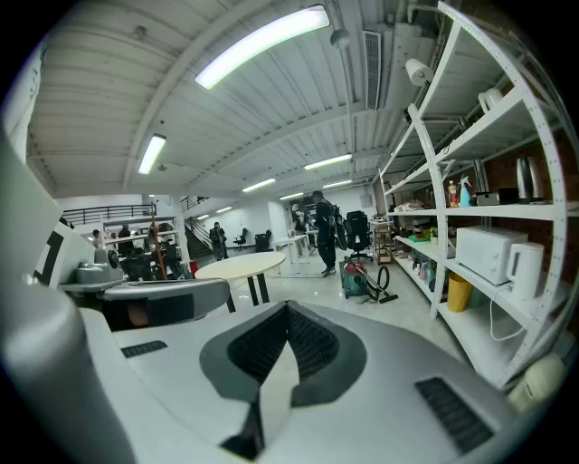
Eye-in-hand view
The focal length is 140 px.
Estimate the depth separation of the spot at pixel (x=311, y=265) relative to the spot at pixel (x=325, y=277). No need to be exact.
Answer:
About 3 feet.
Figure out whether the spot at pixel (x=171, y=270) or the spot at pixel (x=306, y=158) is nearer the camera.
Answer:
The spot at pixel (x=171, y=270), it seems.
What depth does the camera see the spot at pixel (x=359, y=292) at? No need to be exact.
Answer:
Somewhere near 5 feet.
